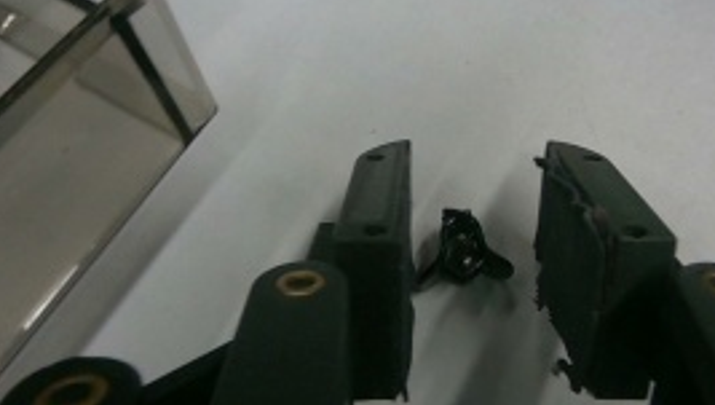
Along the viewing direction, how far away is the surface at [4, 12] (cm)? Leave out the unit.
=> 8.8
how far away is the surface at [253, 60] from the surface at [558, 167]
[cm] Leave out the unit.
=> 7.8
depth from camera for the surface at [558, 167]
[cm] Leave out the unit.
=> 8.5
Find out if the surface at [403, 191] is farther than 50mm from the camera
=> Yes
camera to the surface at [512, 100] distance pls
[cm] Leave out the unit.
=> 12.3
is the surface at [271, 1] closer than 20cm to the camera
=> Yes
